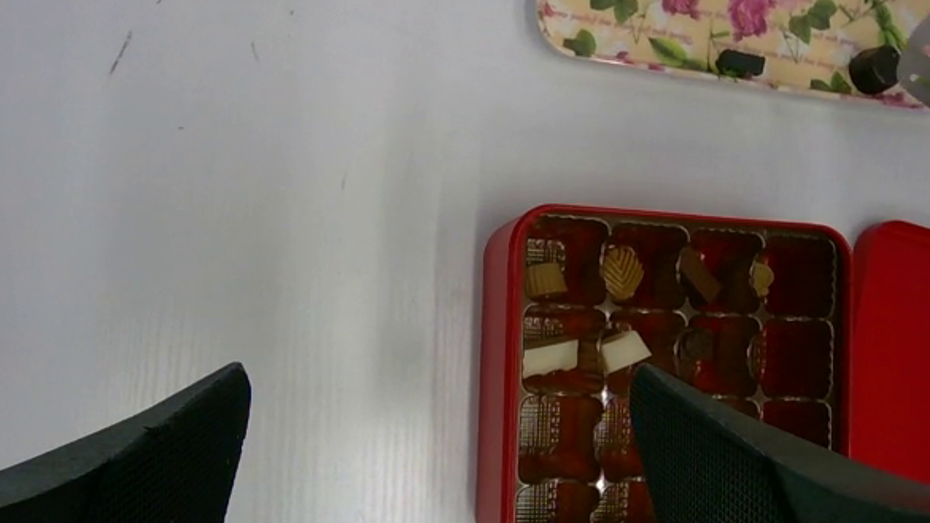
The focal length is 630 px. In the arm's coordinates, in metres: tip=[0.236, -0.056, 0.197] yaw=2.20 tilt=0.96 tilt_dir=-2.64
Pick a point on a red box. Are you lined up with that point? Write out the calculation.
Red box: pixel (566, 519)
Spot straight below the gripper: (379, 368)
Gap right in the picture ≈ 0.100 m
Gap up in the picture ≈ -0.080 m
Picture right, in the arm's axes = (cos(yaw), sin(yaw)) = (cos(2.20), sin(2.20)) = (-0.589, 0.808)
Picture up, in the arm's axes = (-sin(yaw), cos(yaw)) = (-0.808, -0.589)
Move = gap right × picture right + gap up × picture up = 0.100 × (-0.589, 0.808) + (-0.080) × (-0.808, -0.589) = (0.006, 0.128) m
Goal = tip + move = (0.236, -0.056) + (0.006, 0.128) = (0.242, 0.072) m
Distance to move = √(0.006² + 0.128²) = 0.128 m
Lined up (within 0.02 m)? 0.128 ≥ 0.02, so no
